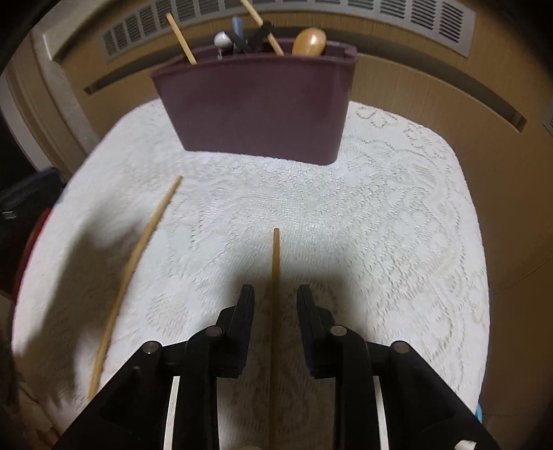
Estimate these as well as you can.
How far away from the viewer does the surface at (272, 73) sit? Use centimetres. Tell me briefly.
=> The scene depth at the surface at (272, 73) is 12.3 cm.
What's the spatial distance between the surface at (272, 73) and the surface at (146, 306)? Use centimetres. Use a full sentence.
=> In the real scene, the surface at (272, 73) and the surface at (146, 306) are separated by 19.8 cm, point to point.
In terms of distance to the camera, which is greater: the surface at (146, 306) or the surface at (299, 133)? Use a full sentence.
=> Between the surface at (146, 306) and the surface at (299, 133), the one lying at greater depth is the surface at (299, 133).
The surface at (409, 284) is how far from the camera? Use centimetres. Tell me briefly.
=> The depth of the surface at (409, 284) is 13.2 cm.
